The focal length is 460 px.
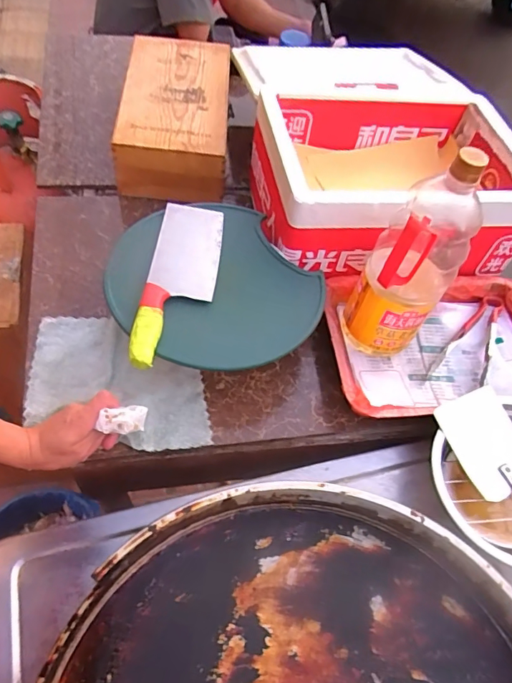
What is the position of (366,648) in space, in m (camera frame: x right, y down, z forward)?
(0.119, 0.332, 0.445)

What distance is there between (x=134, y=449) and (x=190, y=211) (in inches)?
14.68

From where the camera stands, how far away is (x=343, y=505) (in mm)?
530

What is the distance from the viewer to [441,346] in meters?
0.752

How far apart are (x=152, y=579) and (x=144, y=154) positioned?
664mm

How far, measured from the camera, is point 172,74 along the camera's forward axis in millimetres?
929

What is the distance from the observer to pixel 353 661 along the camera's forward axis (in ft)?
1.434

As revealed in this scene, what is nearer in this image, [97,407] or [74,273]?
[97,407]

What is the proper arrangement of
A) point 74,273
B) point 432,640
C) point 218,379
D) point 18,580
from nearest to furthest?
1. point 432,640
2. point 18,580
3. point 218,379
4. point 74,273

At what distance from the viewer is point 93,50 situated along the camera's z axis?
113.7cm

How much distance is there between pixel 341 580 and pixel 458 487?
0.683 feet

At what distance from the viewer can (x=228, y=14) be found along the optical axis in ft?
5.613

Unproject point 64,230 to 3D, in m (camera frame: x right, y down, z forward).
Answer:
(-0.325, -0.178, 0.817)

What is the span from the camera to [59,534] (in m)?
0.542

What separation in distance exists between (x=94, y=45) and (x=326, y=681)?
1306 millimetres

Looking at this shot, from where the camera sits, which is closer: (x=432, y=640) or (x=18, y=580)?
(x=432, y=640)

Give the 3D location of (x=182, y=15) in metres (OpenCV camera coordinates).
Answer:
(-0.191, -0.820, 1.342)

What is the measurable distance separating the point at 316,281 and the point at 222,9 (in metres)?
1.436

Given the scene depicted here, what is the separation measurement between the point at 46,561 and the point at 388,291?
0.556 metres

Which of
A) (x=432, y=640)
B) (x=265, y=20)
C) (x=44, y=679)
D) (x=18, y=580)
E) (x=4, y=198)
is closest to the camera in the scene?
(x=44, y=679)

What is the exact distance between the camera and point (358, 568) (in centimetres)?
49.8

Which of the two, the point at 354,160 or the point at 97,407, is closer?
the point at 97,407

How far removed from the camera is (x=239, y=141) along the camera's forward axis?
1.144m
